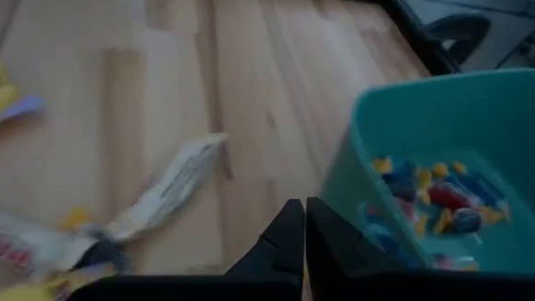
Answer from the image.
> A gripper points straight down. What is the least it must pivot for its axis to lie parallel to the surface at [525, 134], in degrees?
7 degrees.
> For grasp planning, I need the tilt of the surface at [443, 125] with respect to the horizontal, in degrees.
74 degrees.
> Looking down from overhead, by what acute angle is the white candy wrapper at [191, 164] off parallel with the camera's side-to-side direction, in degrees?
60 degrees.
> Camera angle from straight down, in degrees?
39 degrees.
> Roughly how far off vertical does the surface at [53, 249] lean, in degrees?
72 degrees.
